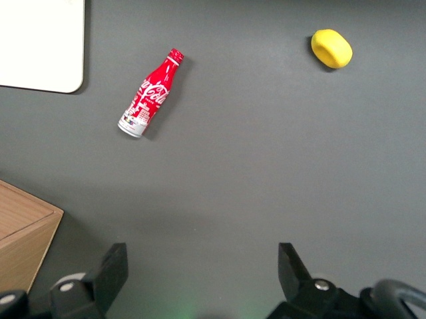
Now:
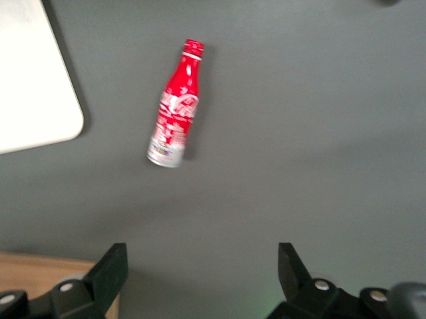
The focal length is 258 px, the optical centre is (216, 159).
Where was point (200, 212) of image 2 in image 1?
[144, 184]
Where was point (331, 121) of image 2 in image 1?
[268, 144]
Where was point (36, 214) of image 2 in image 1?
[18, 143]
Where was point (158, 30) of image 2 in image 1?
[157, 37]
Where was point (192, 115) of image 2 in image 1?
[159, 101]
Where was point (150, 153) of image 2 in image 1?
[120, 120]
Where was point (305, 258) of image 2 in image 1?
[221, 258]
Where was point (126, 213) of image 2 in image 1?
[87, 166]
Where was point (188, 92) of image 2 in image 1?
[161, 83]
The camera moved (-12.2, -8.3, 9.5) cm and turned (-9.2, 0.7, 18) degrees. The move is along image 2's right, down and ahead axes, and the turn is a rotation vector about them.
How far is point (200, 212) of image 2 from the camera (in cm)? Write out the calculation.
Match in image 1: (144, 184)
Lens distortion: small
Without the rotation = (144, 184) rotated by (9.2, -0.7, -18) degrees = (146, 165)
Parallax in x = 146 - 200 = -54 px
Pixels from centre = 146 - 216 = -70 px
Depth = (focal length * move right - pixels from centre * move ahead) / parallax = (258 * (-12.2) - (-70) * 9.5) / (-54) = (-3147.6 - (-665)) / (-54) = -2482.6 / (-54) = 46.0 cm
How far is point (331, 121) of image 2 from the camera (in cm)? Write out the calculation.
Match in image 1: (268, 144)
Lens distortion: small
Without the rotation = (268, 144) rotated by (9.2, -0.7, -18) degrees = (252, 87)
Parallax in x = 252 - 331 = -79 px
Pixels from centre = 252 - 216 = 36 px
Depth = (focal length * move right - pixels from centre * move ahead) / parallax = (258 * (-12.2) - 36 * 9.5) / (-79) = (-3147.6 - 342) / (-79) = -3489.6 / (-79) = 44.2 cm
